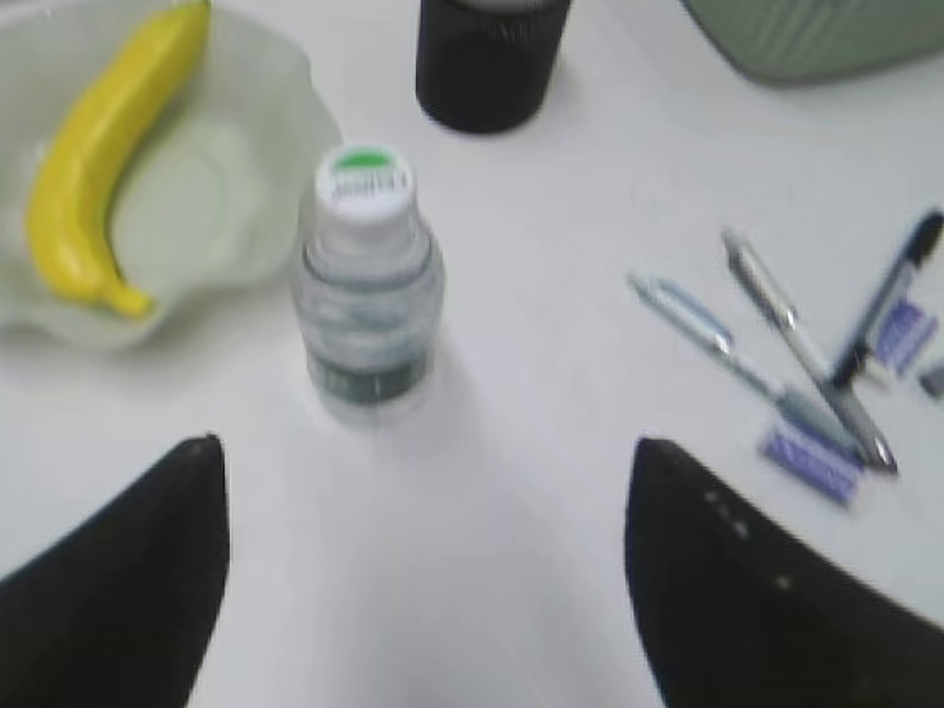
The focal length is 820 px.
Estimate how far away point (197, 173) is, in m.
0.450
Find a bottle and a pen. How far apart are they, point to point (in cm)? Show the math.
Bottle: pixel (368, 284), depth ~ 27.5 cm
Pen: pixel (763, 289), depth ~ 41.8 cm
Offset in the image plane ~ 19.3 cm
Depth offset = 41.8 - 27.5 = 14.3 cm
Distance = sqrt(offset in the image plane**2 + depth offset**2) = sqrt(19.3**2 + 14.3**2) = 24.0 cm
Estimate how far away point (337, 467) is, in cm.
37.9
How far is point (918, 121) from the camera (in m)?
0.483
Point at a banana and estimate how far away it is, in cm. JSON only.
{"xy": [99, 133], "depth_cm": 41.6}
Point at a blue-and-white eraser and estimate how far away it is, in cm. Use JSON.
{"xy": [788, 447], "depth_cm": 37.8}
